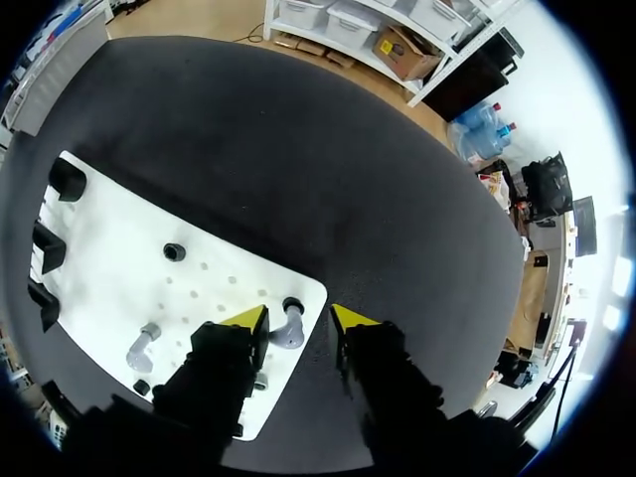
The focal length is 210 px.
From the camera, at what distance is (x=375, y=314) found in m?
0.143

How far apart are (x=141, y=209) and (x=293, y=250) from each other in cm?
11.0

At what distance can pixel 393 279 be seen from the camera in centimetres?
14.8

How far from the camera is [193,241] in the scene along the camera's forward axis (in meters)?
0.117

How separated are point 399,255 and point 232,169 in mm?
139

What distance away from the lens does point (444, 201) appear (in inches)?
6.65

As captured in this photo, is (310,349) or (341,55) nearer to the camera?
(310,349)

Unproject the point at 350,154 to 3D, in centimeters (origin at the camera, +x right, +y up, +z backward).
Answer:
(3.4, 5.9, -15.1)

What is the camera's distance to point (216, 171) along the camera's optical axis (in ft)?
0.427

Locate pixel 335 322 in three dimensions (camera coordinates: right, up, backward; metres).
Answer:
(0.014, -0.043, -0.093)

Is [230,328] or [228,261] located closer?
[230,328]

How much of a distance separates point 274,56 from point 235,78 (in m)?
0.050

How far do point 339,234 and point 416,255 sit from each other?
2.82 inches

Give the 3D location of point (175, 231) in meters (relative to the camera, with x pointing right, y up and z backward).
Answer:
(-0.083, 0.001, -0.115)

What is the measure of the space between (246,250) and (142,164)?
108mm

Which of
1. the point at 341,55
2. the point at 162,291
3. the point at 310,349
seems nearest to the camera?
the point at 162,291

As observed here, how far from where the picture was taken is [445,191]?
0.560 feet

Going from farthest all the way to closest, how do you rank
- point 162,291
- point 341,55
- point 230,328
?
point 341,55
point 162,291
point 230,328

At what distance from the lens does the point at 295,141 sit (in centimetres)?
14.3

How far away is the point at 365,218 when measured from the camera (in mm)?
148

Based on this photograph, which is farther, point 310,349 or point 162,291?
point 310,349

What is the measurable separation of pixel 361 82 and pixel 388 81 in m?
0.256

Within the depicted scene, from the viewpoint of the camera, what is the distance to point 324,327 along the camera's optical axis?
0.439 ft
